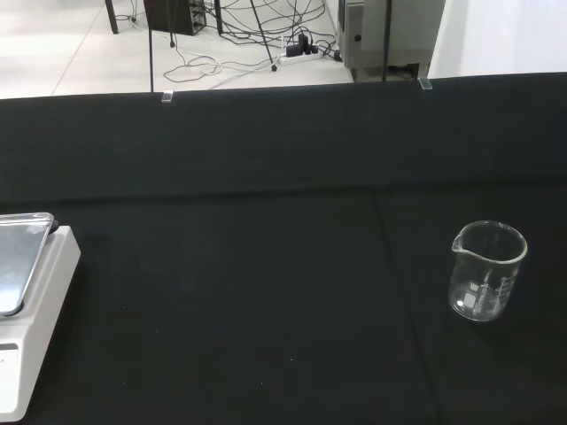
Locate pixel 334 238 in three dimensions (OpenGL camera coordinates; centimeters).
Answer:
(6.5, -3.4, -72.7)

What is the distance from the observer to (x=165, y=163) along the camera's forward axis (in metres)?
0.871

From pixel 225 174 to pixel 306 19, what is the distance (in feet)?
8.774

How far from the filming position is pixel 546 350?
58.9 centimetres

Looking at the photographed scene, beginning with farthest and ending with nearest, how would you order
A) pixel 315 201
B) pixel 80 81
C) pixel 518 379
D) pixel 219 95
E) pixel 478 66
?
1. pixel 80 81
2. pixel 478 66
3. pixel 219 95
4. pixel 315 201
5. pixel 518 379

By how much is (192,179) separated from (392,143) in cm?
33.2

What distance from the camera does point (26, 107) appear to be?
101.8 centimetres

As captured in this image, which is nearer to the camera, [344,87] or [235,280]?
[235,280]

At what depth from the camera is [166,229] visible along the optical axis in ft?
2.458

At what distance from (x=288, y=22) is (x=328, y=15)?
25.6 centimetres

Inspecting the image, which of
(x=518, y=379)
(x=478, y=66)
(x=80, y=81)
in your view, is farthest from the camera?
(x=80, y=81)

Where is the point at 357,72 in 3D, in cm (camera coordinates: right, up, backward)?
(33.9, 67.2, -257.7)

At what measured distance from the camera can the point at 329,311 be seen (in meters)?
0.634

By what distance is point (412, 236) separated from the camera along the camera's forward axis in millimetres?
727

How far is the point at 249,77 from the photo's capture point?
2743 mm

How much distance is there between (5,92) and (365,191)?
2494mm

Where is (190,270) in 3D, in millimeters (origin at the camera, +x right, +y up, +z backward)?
(-121, -73, -690)

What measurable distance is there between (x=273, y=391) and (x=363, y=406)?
0.092m

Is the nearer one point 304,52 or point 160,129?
point 160,129

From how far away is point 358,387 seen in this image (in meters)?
0.559

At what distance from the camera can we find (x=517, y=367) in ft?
1.880

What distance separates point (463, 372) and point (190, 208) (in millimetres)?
424
